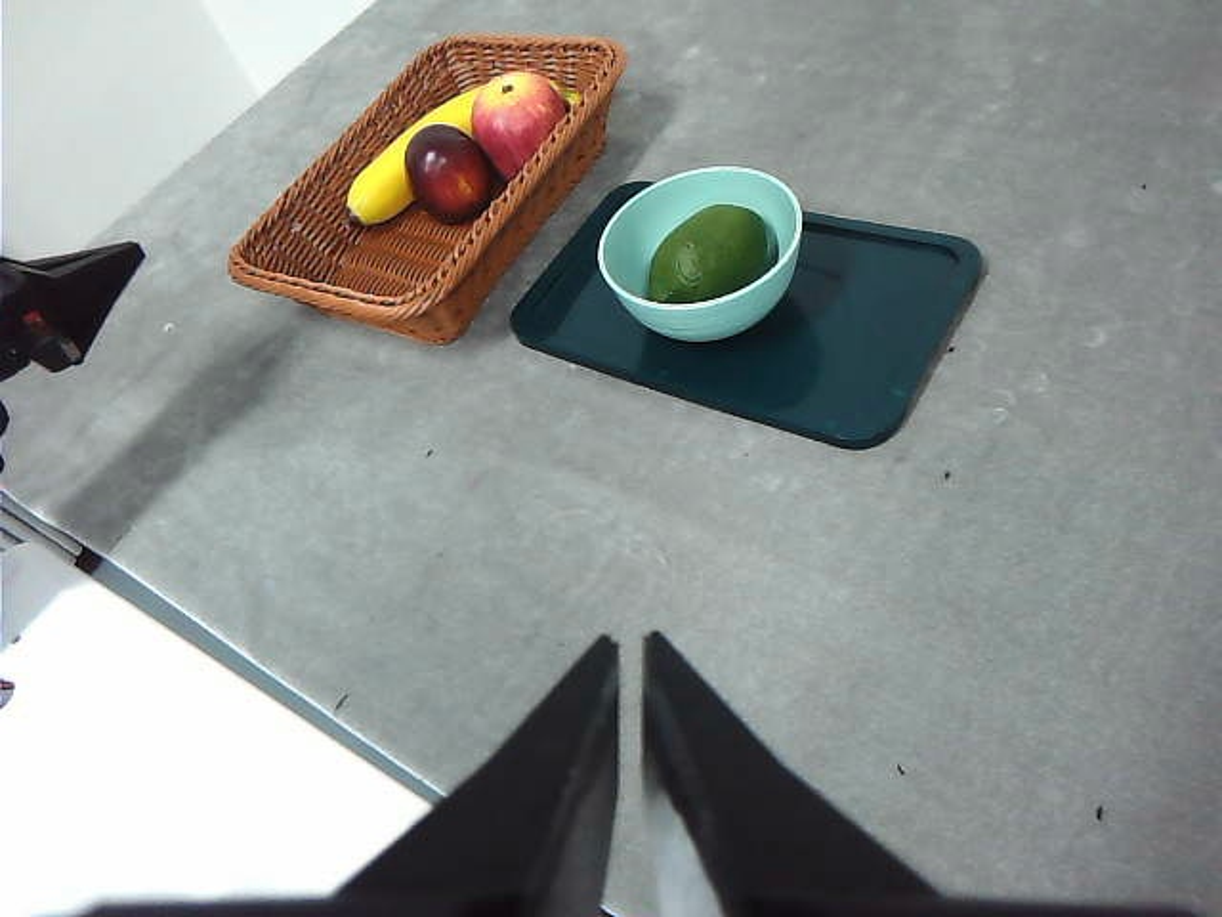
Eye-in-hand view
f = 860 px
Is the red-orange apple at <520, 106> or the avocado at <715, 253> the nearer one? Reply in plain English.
Comparing how far the red-orange apple at <520, 106> and the avocado at <715, 253> are from the camera, the nearer is the avocado.
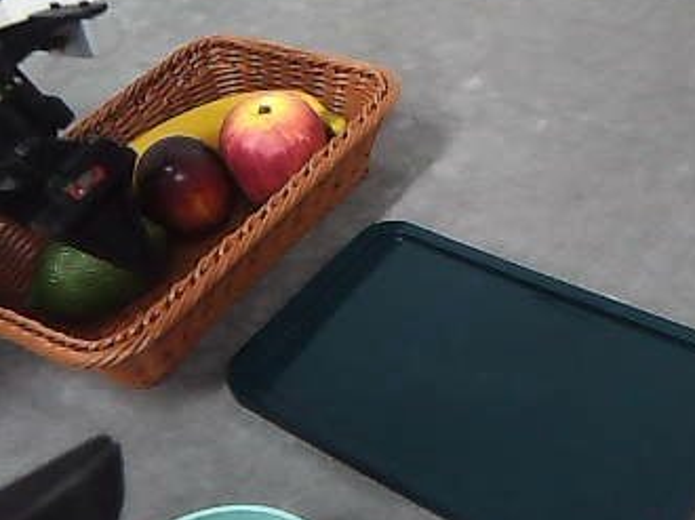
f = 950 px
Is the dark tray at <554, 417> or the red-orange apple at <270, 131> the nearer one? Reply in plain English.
Comparing how far the dark tray at <554, 417> and the red-orange apple at <270, 131> are from the camera, the nearer is the dark tray.
